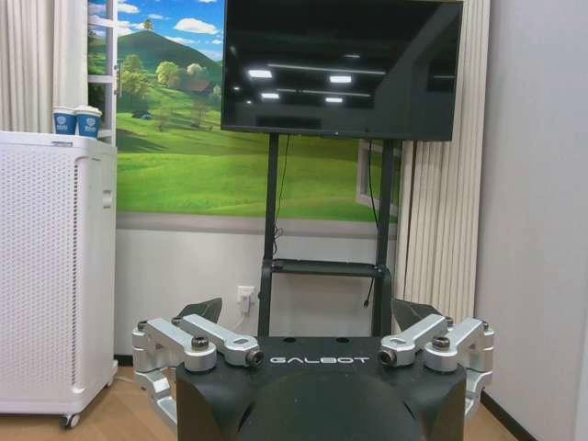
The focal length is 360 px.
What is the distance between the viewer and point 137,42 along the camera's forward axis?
1670mm

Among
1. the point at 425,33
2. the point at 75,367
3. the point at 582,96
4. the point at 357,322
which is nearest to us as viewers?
the point at 582,96

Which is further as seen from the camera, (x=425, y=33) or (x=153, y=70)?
(x=153, y=70)

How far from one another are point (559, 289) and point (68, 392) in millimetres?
1777

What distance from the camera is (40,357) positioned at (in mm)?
1283

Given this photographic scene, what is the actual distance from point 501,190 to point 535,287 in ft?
1.432

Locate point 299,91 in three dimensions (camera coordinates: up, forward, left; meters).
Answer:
(0.544, 1.473, -0.044)

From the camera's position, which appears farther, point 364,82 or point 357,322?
point 357,322

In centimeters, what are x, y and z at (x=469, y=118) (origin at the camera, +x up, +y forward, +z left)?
(47.4, 161.3, -81.8)

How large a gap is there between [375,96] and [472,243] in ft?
2.651

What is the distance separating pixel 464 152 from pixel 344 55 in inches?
27.46

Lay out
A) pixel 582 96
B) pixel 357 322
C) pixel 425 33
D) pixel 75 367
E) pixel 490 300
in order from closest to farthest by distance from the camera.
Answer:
pixel 582 96 → pixel 75 367 → pixel 425 33 → pixel 490 300 → pixel 357 322

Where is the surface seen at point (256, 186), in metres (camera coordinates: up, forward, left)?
(0.178, 1.741, 0.156)

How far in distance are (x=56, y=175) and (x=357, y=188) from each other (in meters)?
1.256

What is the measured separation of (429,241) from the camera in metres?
1.645

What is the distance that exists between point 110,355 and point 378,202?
1.405 metres

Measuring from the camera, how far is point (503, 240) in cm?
151.9

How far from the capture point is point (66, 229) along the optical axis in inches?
49.22

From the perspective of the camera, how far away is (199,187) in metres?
1.732

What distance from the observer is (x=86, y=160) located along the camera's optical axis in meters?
1.259

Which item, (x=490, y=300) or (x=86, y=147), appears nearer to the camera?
(x=86, y=147)

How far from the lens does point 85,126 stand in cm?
133.6

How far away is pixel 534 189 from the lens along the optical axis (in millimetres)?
1351
